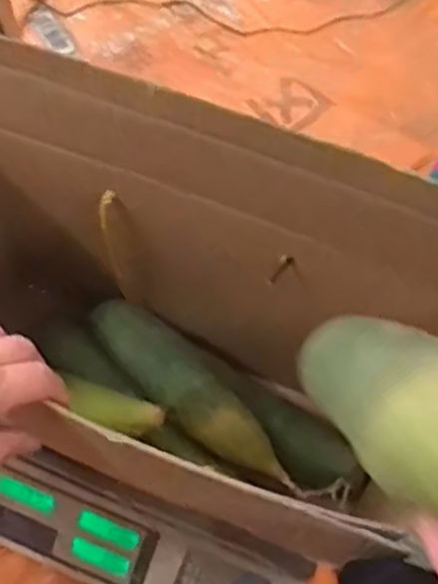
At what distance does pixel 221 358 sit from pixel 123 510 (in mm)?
158

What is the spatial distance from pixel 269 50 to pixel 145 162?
2.114 ft

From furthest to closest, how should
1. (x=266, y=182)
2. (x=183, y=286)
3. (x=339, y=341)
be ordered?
(x=183, y=286), (x=266, y=182), (x=339, y=341)

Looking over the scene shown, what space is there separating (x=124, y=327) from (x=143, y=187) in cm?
17.6

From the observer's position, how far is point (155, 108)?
14.85 inches

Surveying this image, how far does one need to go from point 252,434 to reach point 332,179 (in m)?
0.250

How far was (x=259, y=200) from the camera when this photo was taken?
44.2 cm

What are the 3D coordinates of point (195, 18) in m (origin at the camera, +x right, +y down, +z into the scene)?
(-0.034, -0.380, 1.056)

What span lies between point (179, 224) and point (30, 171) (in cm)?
10.4

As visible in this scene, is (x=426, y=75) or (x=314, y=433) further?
(x=426, y=75)

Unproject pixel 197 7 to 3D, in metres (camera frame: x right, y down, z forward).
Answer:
(-0.031, -0.397, 1.060)

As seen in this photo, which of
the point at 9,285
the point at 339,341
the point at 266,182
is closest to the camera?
the point at 339,341

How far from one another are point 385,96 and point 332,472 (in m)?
0.577

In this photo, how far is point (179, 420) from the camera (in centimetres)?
57.0

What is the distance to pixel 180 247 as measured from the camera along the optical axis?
1.723 feet

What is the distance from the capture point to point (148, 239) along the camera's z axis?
52.4cm

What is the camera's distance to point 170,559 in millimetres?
659

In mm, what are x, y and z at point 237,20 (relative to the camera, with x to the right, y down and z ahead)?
(25, -375, 1052)

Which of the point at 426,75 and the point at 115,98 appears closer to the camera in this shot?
the point at 115,98

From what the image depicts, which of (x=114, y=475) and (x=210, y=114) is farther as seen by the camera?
(x=114, y=475)

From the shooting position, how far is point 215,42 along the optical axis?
3.416 feet

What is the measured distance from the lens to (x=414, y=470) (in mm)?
236

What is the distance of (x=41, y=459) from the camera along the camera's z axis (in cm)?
66.5
